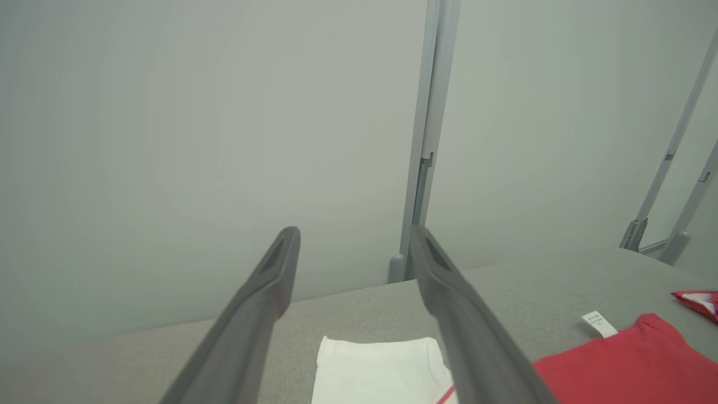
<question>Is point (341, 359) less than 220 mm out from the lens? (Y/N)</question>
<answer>N.</answer>
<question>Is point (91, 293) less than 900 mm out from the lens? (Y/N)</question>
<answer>Y.</answer>
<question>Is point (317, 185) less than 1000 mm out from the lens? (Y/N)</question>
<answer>Y.</answer>
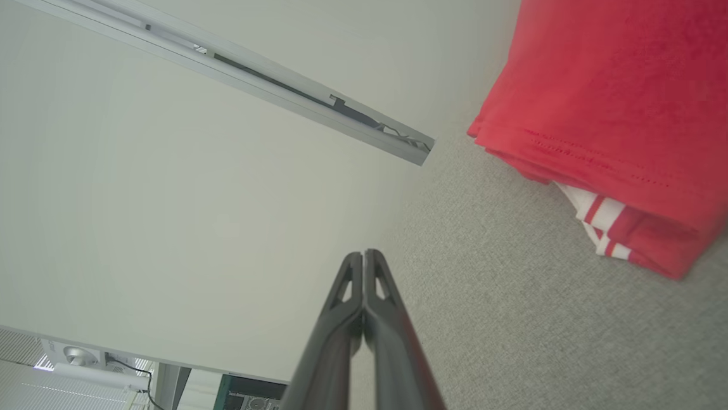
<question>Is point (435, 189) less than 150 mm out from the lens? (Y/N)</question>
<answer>N.</answer>
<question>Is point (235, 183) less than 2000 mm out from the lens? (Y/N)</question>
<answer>Y.</answer>
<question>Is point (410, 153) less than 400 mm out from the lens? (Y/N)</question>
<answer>N.</answer>
